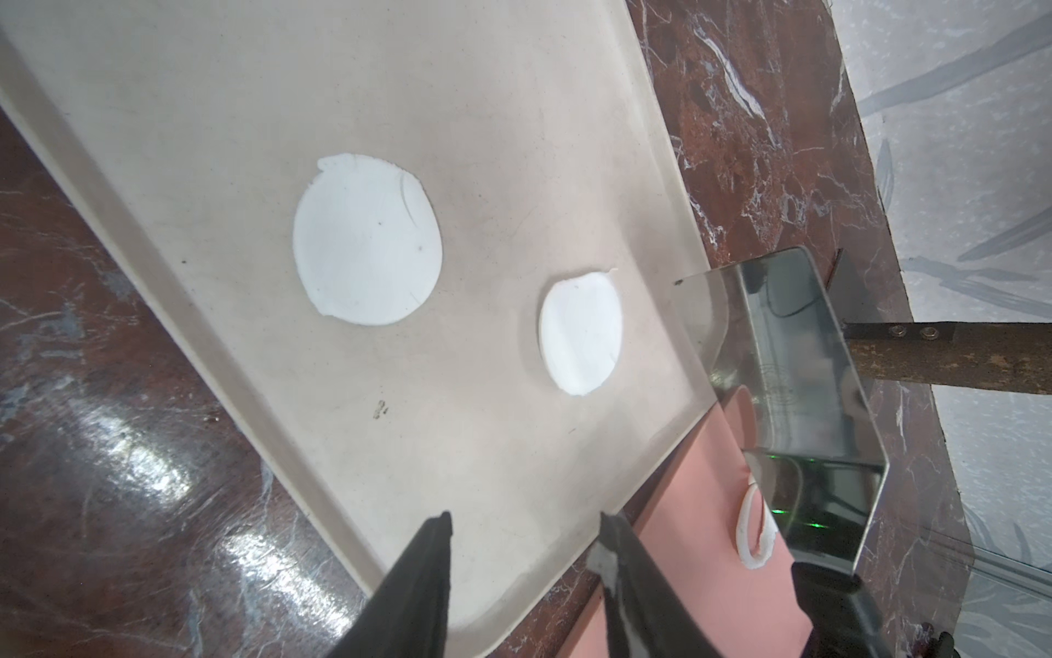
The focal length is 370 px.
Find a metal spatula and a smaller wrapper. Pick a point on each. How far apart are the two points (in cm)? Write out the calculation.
Metal spatula: at (798, 371), depth ≈ 16.9 cm
Smaller wrapper: at (582, 333), depth ≈ 22.1 cm
Gap across the image ≈ 9.2 cm
Depth gap = 22.1 - 16.9 = 5.2 cm
Distance = sqrt(gap across the image^2 + depth gap^2) = sqrt(9.2^2 + 5.2^2) = 10.6 cm
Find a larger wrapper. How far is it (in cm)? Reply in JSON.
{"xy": [368, 239], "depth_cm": 16.0}
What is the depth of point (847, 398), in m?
0.159
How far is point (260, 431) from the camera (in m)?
0.146
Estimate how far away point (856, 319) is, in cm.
39.3
